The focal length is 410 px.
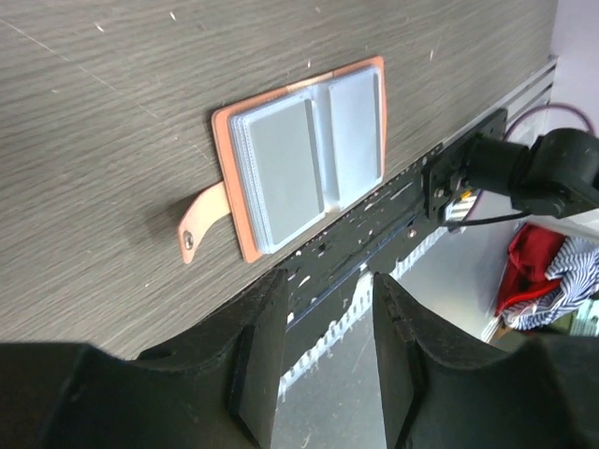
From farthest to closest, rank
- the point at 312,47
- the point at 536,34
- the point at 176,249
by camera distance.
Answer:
the point at 536,34, the point at 312,47, the point at 176,249

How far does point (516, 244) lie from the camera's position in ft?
2.483

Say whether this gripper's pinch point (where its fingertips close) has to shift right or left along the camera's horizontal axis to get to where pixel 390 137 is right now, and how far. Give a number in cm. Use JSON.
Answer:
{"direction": "right", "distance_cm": 7.2}

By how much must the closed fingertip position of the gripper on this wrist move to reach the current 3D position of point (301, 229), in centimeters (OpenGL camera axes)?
(-0.8, 1.5, -14.2)

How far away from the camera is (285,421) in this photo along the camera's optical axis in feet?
1.232

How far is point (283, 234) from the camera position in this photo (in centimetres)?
27.8

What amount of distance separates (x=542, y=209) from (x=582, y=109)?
1.152ft

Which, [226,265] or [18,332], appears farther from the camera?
[226,265]

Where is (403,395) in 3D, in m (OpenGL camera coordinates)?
(0.020, -0.033, -0.077)

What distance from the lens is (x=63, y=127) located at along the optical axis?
7.14 inches

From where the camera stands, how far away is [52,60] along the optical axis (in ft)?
0.561

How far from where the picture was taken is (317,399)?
40.6cm

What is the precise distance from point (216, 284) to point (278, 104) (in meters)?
0.122

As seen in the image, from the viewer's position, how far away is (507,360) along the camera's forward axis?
0.038 meters

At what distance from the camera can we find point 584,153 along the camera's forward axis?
372 mm

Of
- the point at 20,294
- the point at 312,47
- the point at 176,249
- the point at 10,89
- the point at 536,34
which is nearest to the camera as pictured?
the point at 10,89

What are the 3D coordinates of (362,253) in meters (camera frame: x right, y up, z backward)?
(0.061, -0.028, -0.385)

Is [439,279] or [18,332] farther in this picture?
[439,279]

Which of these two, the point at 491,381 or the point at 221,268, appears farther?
the point at 221,268

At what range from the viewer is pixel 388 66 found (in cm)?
32.3

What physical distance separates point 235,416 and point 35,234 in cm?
15.8

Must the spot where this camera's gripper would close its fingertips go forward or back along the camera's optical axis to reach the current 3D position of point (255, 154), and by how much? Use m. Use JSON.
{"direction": "forward", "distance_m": 0.093}

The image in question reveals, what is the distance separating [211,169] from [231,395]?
7.24 inches

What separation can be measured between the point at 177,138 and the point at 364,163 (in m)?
0.151

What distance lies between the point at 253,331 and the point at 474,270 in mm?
631

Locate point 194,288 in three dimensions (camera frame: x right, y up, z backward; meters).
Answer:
(-0.065, -0.040, -0.258)

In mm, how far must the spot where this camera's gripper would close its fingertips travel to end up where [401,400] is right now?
73
